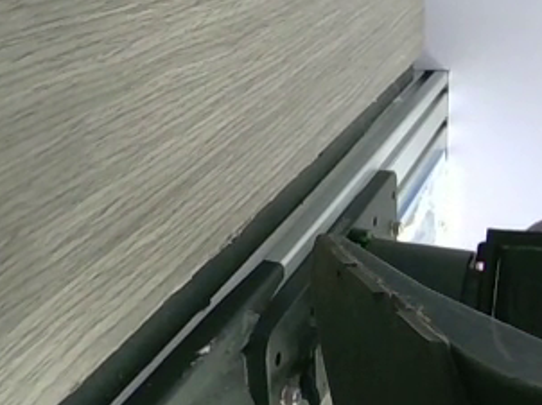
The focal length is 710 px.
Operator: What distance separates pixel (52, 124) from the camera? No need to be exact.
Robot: About 162 mm.
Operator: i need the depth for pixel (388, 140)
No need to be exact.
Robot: About 452 mm.
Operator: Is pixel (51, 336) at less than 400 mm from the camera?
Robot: Yes.
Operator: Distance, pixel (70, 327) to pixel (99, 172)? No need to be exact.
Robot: About 41 mm.
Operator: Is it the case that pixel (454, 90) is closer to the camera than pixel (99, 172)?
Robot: No.
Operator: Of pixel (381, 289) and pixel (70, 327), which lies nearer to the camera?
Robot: Pixel (381, 289).
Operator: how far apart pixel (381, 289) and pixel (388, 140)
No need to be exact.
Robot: About 348 mm.
